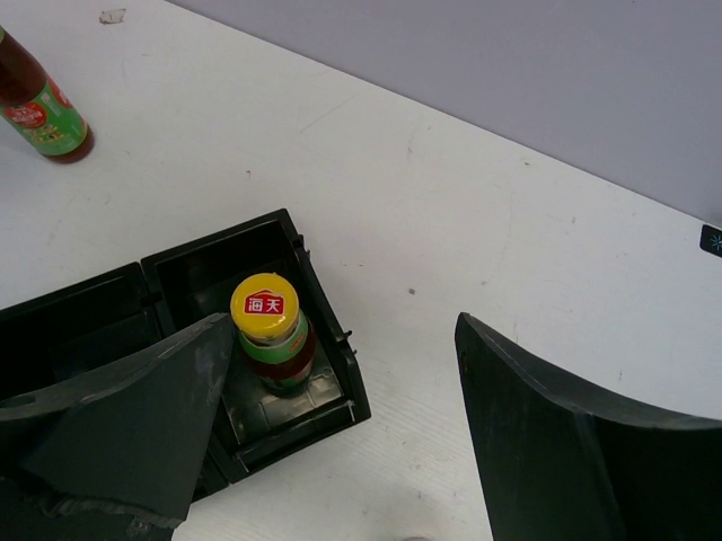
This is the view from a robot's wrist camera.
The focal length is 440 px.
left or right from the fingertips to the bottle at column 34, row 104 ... left
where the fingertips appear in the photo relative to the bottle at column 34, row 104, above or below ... below
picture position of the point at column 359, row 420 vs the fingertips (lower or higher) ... lower
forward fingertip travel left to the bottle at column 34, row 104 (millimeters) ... 264
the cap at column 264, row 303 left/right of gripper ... left
